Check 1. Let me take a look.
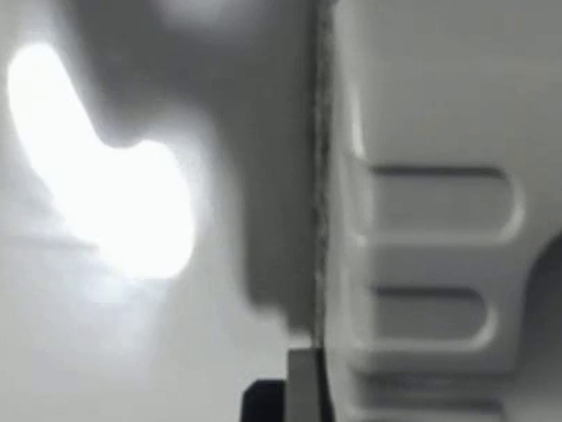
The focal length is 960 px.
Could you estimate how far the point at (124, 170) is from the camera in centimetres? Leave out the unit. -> 15.6
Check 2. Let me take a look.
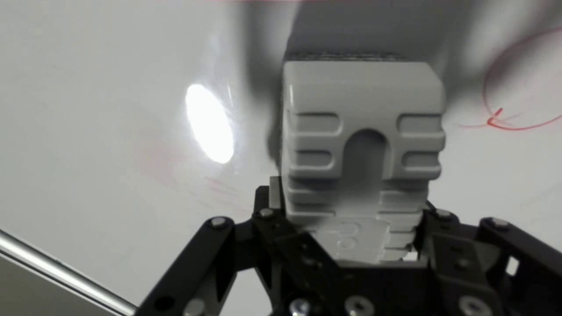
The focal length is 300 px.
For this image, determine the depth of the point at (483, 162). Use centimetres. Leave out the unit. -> 17.5
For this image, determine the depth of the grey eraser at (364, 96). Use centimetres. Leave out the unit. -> 10.5
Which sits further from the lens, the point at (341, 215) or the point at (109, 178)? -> point at (109, 178)
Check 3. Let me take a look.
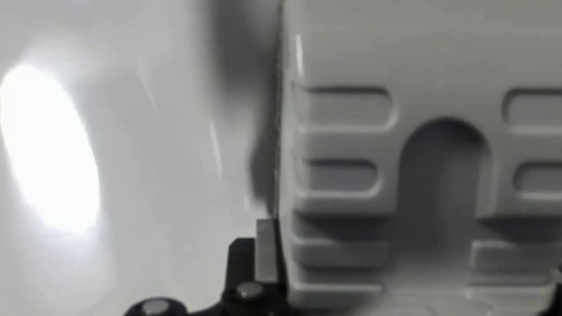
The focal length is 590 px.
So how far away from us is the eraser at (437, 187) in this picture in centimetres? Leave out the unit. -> 11.6
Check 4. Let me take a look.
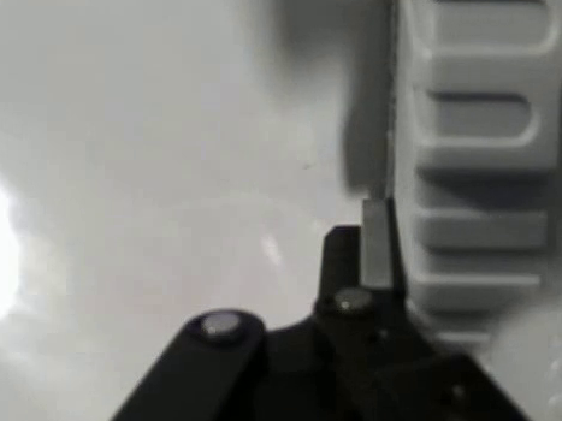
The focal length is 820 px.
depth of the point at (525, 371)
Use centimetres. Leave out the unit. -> 12.7
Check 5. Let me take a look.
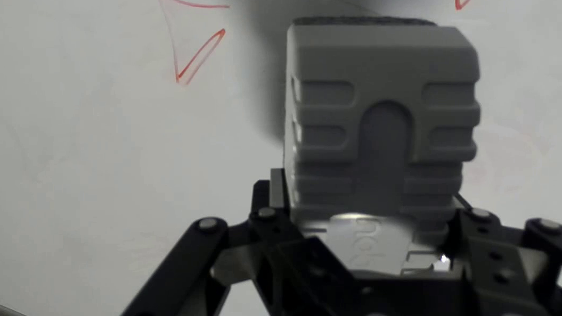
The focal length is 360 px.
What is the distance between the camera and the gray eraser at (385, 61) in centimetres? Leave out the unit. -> 10.8
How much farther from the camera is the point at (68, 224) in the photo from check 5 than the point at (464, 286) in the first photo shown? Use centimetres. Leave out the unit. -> 23.6
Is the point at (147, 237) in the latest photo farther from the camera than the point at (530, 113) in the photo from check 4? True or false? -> true
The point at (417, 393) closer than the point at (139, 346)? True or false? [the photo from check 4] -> true
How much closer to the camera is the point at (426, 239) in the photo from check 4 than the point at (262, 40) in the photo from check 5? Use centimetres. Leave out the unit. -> 11.5
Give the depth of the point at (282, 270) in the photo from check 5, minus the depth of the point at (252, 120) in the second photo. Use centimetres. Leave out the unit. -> -6.8
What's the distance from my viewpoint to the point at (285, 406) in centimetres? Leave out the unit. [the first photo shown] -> 14.0
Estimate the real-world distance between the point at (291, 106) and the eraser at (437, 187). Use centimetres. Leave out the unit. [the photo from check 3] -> 3.3
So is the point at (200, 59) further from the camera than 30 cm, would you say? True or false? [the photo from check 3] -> false
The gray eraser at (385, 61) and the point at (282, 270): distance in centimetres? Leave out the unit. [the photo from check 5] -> 6.7
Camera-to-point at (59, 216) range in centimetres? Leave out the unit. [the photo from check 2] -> 22.2
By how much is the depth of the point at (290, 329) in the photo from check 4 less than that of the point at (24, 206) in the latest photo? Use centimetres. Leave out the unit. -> 21.9
